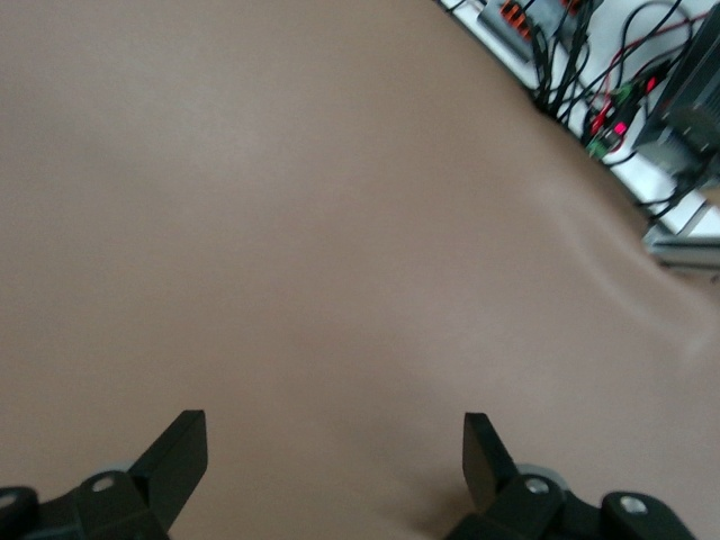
lens-to-surface at (649, 171) distance - 64 centimeters
lens-to-surface at (213, 27) distance - 53 centimeters
lens-to-surface at (101, 294) distance - 55 centimeters
lens-to-surface at (123, 471) distance - 11 centimeters
